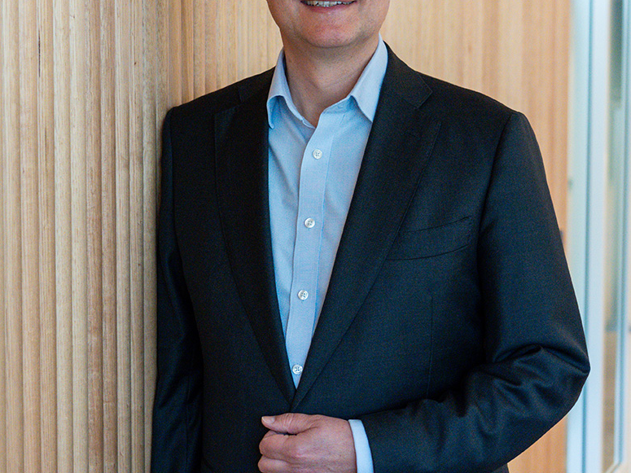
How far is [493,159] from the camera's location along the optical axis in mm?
1356

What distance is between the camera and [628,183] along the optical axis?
390cm

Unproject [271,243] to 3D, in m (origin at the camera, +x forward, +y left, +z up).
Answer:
(1.39, 0.07, -0.01)

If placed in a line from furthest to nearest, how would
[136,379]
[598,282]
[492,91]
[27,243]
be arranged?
1. [598,282]
2. [492,91]
3. [136,379]
4. [27,243]

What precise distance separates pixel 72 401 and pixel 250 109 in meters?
0.51

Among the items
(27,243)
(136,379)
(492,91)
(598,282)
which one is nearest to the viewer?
(27,243)

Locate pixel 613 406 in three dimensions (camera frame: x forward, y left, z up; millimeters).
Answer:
(3817, -1208, -688)

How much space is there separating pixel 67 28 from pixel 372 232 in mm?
520

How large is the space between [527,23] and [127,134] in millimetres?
1500

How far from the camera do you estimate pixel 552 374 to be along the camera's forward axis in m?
1.34

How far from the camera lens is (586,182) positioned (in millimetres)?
3213

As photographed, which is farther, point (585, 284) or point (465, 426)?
point (585, 284)

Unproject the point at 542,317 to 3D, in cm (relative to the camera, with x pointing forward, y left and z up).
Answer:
(134, -32, -11)

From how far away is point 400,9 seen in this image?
2034 mm

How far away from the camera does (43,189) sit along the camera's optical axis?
4.21 feet

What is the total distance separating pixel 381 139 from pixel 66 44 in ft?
1.56

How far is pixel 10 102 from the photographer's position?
1220 millimetres

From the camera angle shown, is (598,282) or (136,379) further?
(598,282)

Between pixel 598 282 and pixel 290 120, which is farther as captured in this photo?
pixel 598 282

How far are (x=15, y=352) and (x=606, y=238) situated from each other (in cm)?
275

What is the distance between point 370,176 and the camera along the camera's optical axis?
1358 millimetres

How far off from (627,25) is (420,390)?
2.78m

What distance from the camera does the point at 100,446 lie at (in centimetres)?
144
